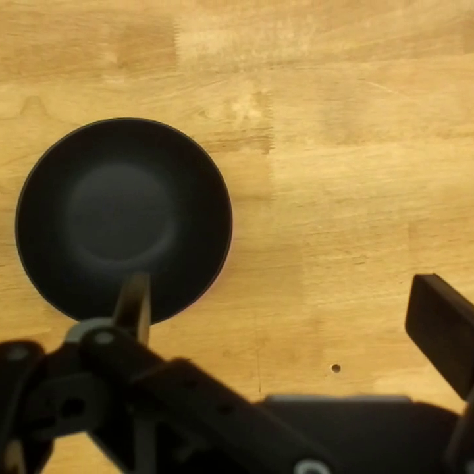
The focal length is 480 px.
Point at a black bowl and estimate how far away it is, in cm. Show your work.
Position in the image: (124, 214)
Endpoints: (15, 217), (232, 222)
Size in pixels = sqrt((232 - 15)**2 + (222 - 217)**2) = 217 px
True size ~ 18.8 cm
Distance = focal length * true size / size in pixels = 480 * 18.8 / 217 = 41.6 cm
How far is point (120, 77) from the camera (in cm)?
44.2
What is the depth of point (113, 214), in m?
0.449
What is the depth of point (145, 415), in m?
0.094
